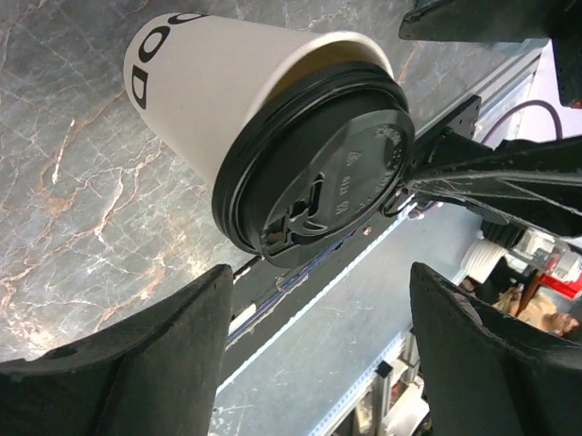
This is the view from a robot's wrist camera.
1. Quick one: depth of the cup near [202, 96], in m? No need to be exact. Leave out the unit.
0.15
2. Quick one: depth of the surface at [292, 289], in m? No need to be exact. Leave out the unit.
0.41
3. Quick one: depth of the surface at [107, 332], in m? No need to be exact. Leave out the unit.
0.09
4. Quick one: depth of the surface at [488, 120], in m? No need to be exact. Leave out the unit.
0.58
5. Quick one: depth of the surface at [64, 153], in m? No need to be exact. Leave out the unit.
0.21
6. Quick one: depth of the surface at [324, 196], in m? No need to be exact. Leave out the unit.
0.16
